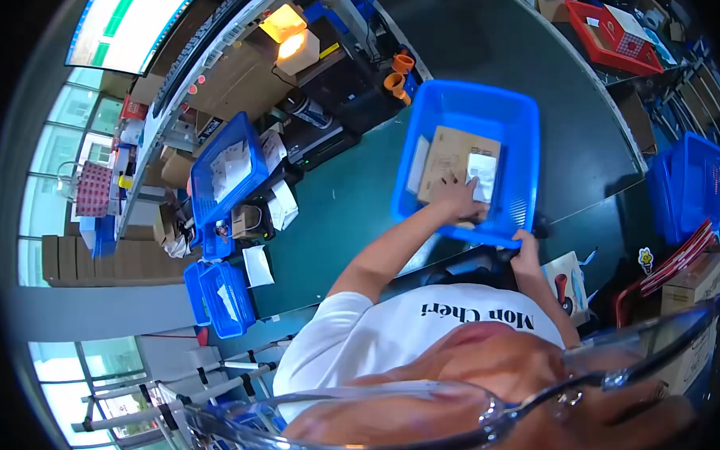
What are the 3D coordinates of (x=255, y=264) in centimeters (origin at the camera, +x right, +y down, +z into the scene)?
(-47.2, 17.5, 103.4)

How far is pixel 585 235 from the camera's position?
1.592 ft

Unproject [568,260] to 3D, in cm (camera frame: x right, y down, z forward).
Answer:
(57.4, 9.6, 49.6)

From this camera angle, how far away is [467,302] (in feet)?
0.950

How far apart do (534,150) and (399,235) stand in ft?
1.446

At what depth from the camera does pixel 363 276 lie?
42.5 cm

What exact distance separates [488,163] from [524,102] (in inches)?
8.91

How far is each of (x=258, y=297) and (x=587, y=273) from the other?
4.324 ft

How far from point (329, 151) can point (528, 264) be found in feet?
2.409

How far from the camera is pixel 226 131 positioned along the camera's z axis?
3.105ft

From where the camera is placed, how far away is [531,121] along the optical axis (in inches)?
20.26

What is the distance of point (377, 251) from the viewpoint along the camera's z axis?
17.42 inches

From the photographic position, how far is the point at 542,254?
51.6 centimetres

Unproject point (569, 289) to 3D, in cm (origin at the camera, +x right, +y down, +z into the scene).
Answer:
(58.2, 18.1, 48.8)

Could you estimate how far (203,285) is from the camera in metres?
1.105

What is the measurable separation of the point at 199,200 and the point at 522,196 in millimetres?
1262

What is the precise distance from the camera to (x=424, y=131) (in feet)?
2.151

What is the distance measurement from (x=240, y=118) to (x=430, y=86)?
2.599 ft
